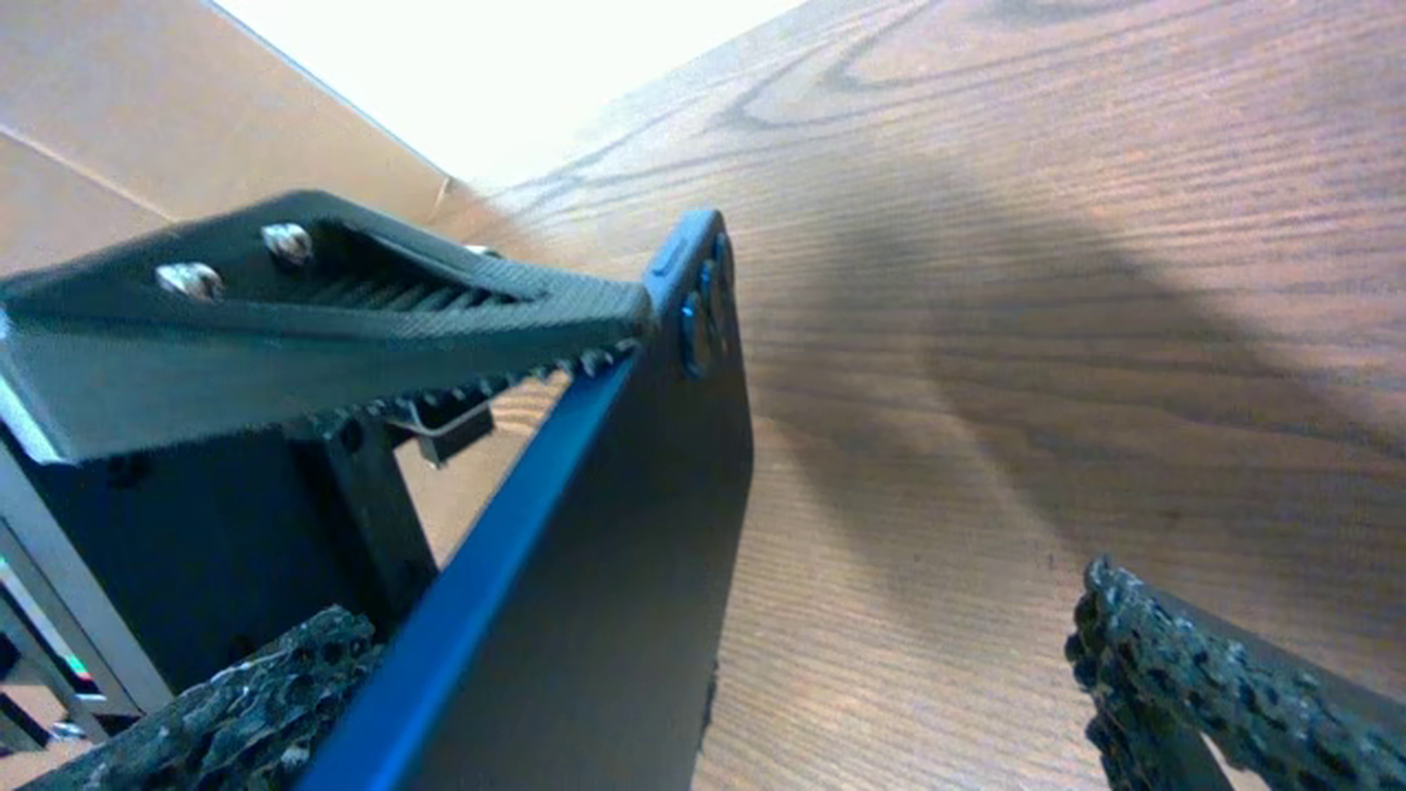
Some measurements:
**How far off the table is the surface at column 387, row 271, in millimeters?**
210 mm

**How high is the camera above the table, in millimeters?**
242 mm

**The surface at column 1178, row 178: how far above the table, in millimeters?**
0 mm

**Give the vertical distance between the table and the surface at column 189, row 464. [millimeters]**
218 mm

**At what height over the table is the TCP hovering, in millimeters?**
167 mm

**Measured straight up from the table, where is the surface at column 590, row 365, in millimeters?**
193 mm

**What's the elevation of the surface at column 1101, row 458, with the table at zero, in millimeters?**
0 mm

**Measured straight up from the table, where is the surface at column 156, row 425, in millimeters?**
228 mm

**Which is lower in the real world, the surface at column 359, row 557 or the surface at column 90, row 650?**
the surface at column 359, row 557

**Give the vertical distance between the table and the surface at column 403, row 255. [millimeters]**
210 mm

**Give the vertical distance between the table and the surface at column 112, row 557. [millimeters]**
222 mm

